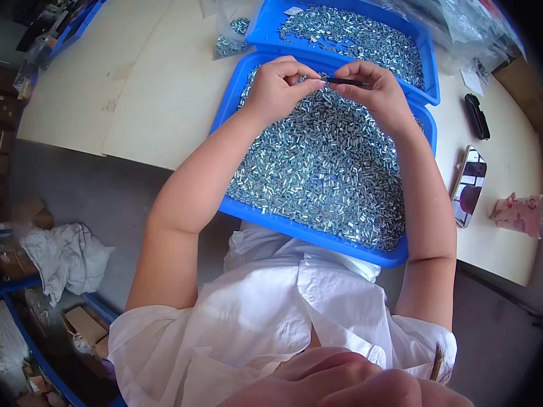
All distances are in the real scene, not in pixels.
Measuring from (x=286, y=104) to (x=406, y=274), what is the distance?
31.2 centimetres

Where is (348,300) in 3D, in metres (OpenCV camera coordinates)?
(0.097, 0.116, 0.225)

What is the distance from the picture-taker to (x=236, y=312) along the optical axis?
19.7cm

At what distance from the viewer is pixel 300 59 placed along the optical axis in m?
0.306

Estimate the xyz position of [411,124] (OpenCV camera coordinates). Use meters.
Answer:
(0.176, -0.099, 0.204)

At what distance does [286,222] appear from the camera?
1.089ft

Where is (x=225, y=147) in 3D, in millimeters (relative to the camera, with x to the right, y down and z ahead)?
(-60, -74, 264)

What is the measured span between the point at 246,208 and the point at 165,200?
0.132 meters

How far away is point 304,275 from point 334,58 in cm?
37.3

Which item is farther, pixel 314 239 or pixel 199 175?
pixel 314 239

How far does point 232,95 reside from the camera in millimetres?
318

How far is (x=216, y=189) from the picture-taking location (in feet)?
0.938

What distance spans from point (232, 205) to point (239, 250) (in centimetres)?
20.2

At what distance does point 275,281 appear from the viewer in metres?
0.260

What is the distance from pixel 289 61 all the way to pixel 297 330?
0.313 metres

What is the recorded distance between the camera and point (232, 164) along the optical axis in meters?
0.281

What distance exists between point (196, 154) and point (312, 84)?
0.606ft

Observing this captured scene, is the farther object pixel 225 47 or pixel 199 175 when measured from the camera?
pixel 225 47

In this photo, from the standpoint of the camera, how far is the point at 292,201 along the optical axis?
335 millimetres

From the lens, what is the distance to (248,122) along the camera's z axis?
10.03 inches
